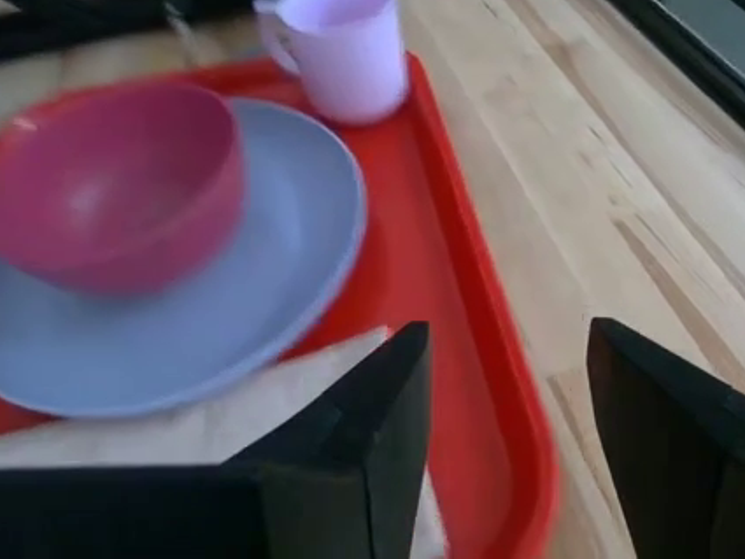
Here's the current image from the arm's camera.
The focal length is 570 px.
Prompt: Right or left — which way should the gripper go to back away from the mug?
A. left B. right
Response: B

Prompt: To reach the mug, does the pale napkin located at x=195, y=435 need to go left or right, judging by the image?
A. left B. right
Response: B

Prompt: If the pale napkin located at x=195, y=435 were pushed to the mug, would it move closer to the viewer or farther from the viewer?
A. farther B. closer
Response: A

